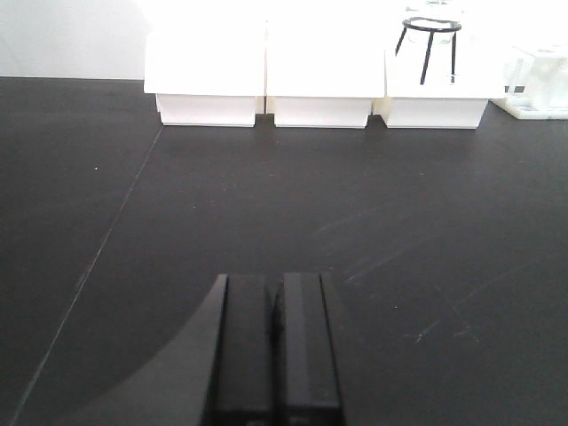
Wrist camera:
the spot at pixel x=170, y=282 camera depth: 0.343m
the spot at pixel x=103, y=91 camera depth: 0.723m
the spot at pixel x=69, y=235 camera depth: 0.393m
the spot at pixel x=520, y=150 camera depth: 0.569m
the spot at pixel x=364, y=125 camera depth: 0.621m
the spot at pixel x=469, y=327 camera depth: 0.312m
straight-line distance the spot at pixel x=469, y=327 to the spot at pixel x=364, y=125: 0.364m
the spot at pixel x=103, y=91–the spot at pixel x=91, y=366 distance: 0.551m
